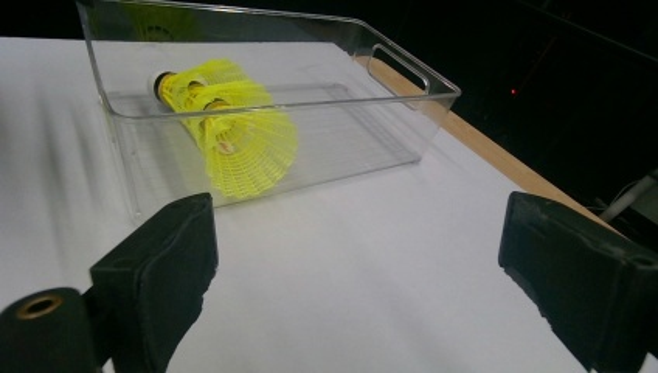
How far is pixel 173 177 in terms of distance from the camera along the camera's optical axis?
0.199 meters

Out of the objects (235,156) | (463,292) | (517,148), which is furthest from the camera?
(517,148)

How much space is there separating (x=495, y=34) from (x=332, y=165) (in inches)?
49.77

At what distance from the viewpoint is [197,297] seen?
8.0 cm

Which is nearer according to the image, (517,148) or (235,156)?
(235,156)

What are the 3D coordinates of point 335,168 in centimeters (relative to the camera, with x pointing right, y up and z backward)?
(0.6, 1.4, -26.8)

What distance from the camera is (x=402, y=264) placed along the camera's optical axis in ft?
0.763

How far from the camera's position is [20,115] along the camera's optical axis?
0.241m

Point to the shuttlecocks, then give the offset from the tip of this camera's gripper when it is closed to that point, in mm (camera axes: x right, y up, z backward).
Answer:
(241,140), offset (-59, 33, -83)

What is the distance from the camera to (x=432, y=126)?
293mm

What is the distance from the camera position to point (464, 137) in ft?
1.394

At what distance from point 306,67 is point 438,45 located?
1.164 metres

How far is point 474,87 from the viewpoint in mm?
1357

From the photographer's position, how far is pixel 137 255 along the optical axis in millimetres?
61

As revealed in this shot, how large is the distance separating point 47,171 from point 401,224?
0.243 m

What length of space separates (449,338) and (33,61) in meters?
0.392

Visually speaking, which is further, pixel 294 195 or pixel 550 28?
pixel 550 28

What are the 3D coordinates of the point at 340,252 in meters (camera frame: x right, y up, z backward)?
(0.008, -0.044, -0.227)
